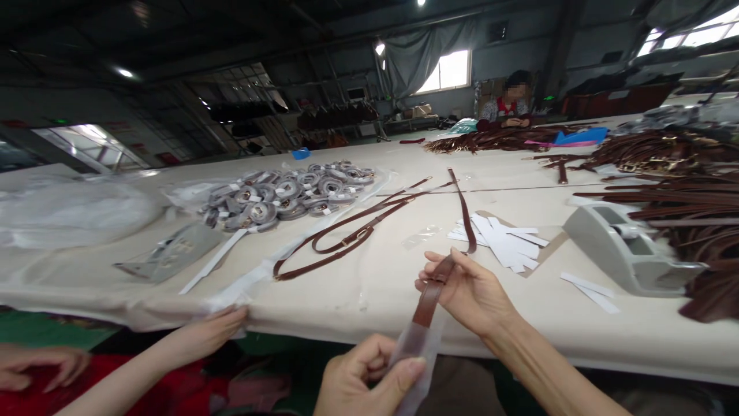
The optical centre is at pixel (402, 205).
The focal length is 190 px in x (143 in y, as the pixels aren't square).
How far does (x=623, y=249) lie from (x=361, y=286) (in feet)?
1.669

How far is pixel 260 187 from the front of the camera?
2.338 feet

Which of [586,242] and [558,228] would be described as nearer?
[586,242]

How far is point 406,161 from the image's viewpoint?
117.5cm

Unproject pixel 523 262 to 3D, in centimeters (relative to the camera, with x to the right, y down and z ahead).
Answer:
(26.0, 16.3, 39.8)

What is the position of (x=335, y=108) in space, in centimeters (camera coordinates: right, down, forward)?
(-129.8, -249.0, 361.5)

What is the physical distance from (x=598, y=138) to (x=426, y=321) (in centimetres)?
139.8

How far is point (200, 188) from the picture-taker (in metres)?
0.815

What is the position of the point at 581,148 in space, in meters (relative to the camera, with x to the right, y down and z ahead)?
(0.874, -0.361, 0.903)

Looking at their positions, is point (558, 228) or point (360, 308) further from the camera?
point (558, 228)

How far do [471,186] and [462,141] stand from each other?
2.258ft

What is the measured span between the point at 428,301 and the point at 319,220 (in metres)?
0.575

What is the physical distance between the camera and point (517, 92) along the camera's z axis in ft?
4.663

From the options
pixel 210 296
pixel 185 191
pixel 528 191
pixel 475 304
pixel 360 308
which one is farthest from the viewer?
pixel 185 191

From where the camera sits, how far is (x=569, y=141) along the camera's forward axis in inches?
39.74

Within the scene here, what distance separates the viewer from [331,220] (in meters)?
0.663

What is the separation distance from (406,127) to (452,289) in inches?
248.97

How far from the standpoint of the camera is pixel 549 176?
725 mm

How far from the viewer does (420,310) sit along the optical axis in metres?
0.198

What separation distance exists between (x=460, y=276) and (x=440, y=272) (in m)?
0.053

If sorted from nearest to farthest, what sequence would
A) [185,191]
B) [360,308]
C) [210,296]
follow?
[360,308] < [210,296] < [185,191]

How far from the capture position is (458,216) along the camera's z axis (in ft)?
1.905
